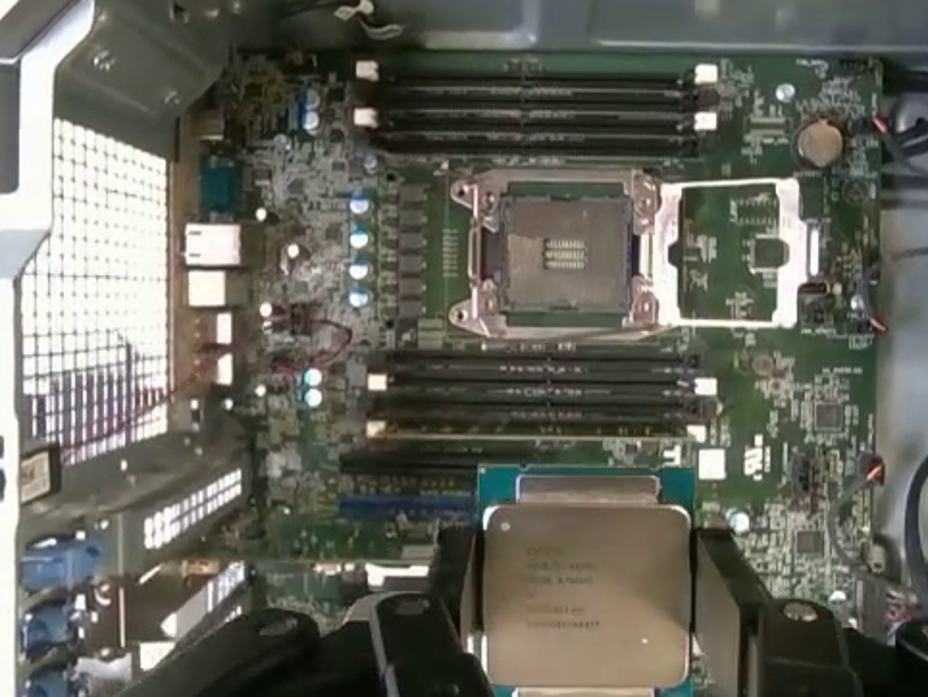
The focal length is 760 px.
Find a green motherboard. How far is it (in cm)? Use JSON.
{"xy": [584, 260], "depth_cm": 34.4}
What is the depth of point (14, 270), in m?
0.198
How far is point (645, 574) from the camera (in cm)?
15.6
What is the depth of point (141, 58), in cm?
24.8
